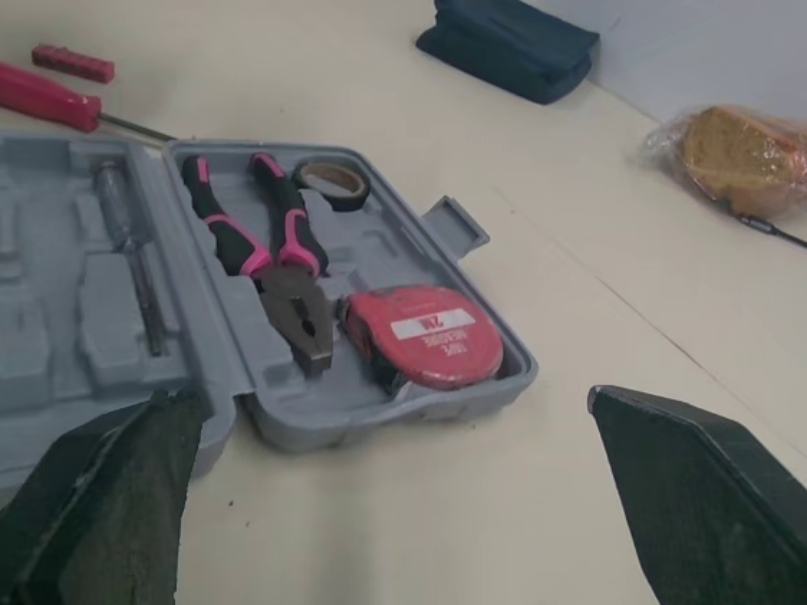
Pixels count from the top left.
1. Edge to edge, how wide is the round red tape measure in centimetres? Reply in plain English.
The round red tape measure: about 6.2 cm.
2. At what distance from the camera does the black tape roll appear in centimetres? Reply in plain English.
About 31.9 cm from the camera.
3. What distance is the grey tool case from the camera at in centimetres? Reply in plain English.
Roughly 18.4 cm.
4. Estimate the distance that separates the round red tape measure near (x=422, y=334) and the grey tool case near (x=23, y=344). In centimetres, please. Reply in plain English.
14.2 cm
